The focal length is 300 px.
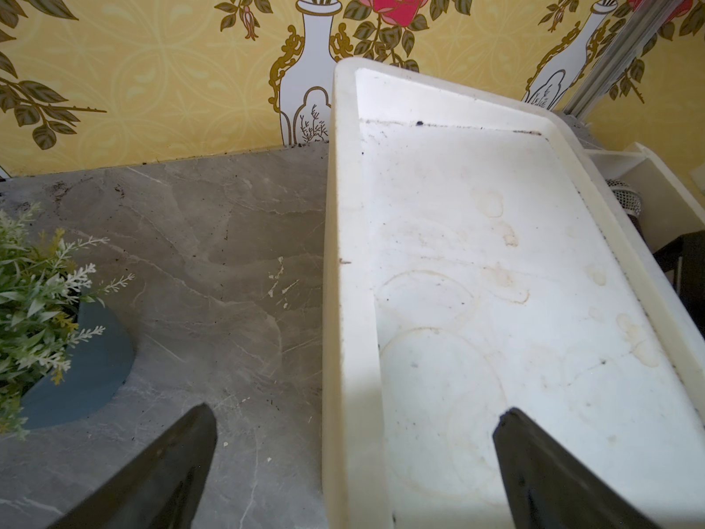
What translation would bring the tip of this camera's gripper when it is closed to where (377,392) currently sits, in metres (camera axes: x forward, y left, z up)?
(0.006, -0.009, 0.007)

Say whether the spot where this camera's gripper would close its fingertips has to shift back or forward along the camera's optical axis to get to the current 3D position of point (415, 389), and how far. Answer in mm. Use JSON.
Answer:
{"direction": "forward", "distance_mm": 41}

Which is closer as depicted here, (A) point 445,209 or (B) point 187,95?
(A) point 445,209

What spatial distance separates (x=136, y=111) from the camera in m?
0.43

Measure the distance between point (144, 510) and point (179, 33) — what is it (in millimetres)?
489

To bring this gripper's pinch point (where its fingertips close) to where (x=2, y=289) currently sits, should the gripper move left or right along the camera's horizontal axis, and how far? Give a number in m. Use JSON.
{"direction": "left", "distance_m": 0.246}

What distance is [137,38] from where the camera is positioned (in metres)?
0.37

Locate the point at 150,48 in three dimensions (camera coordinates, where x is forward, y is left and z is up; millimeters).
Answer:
(378, 265, 265)

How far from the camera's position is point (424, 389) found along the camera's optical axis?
13.8cm

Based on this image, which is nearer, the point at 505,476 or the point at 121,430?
the point at 505,476

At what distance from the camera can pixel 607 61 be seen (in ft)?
2.13

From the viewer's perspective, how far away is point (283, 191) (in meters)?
0.49

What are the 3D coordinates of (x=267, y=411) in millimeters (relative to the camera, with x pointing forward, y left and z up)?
(339, 96, -155)

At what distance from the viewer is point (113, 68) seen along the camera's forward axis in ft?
1.26

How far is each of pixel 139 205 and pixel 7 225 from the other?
0.763ft

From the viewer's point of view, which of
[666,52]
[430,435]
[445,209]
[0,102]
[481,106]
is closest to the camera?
[430,435]

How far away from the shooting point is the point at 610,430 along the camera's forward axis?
140 mm

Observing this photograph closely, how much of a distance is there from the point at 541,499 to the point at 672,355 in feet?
0.49

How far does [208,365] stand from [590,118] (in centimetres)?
97.6

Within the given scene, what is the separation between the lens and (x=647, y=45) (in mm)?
610

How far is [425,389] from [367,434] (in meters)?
0.05

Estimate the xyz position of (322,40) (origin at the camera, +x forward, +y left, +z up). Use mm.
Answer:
(442, 46, 320)

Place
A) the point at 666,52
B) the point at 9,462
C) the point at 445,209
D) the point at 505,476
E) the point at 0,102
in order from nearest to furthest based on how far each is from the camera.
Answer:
the point at 505,476, the point at 445,209, the point at 9,462, the point at 0,102, the point at 666,52

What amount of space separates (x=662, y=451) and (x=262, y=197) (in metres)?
0.48

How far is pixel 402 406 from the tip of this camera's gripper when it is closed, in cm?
4.5

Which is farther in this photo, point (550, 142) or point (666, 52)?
point (666, 52)

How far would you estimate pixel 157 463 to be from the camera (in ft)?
0.24
